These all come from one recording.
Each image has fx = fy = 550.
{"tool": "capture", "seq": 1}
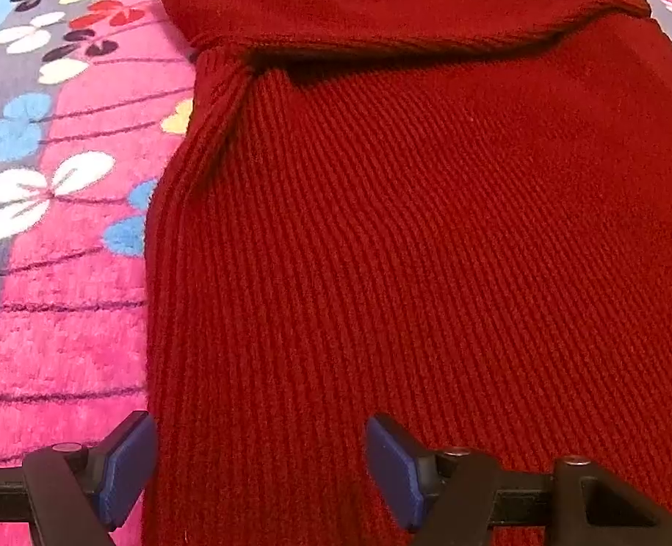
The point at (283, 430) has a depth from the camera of 19.1 cm.
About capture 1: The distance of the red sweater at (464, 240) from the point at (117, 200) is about 17.9 cm.
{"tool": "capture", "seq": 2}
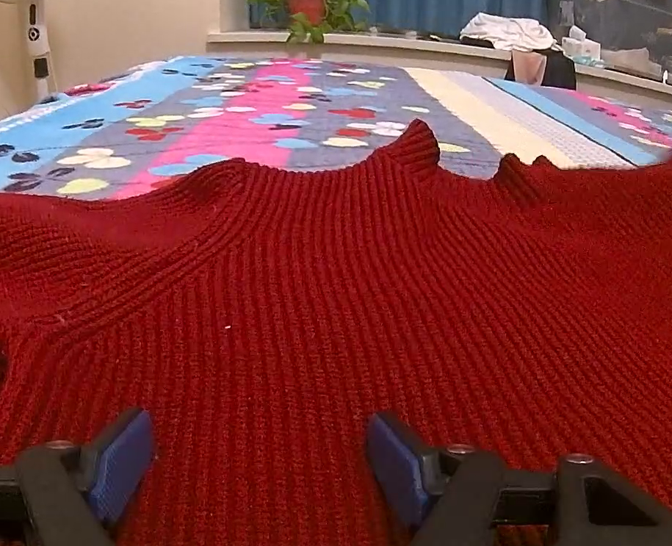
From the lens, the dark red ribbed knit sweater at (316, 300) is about 19.7 cm away.
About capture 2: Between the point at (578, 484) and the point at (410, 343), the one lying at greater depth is the point at (410, 343).
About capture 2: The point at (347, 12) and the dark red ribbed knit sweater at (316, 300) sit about 197.7 cm from each other.
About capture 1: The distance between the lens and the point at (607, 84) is 37.0 cm.
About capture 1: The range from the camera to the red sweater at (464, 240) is 25.8 cm.
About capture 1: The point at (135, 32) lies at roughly 39.0 cm from the camera.
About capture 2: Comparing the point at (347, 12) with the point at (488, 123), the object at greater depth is the point at (347, 12).
